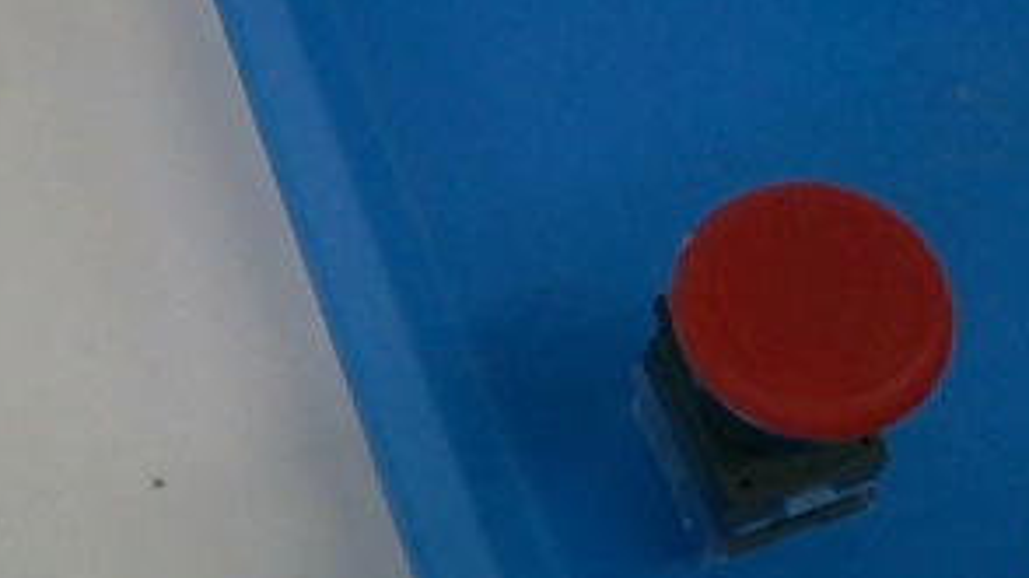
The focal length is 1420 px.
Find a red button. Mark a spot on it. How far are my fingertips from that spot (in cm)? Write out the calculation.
Where the fingertips would meet: at (489, 512), depth ≈ 10.0 cm
Red button: at (813, 320), depth ≈ 19.7 cm
Ahead = object depth − fingertip depth = 19.7 − 10.0 = 9.7 cm
Right of the fingertips ≈ 5.3 cm
Down from the fingertips ≈ -0.5 cm
Distance = √(ahead² + right² + down²) = √(9.7² + 5.3² + (-0.5)²) = 11.1 cm
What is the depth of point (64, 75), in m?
0.329
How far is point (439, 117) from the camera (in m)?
0.308
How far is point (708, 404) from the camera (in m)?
0.225
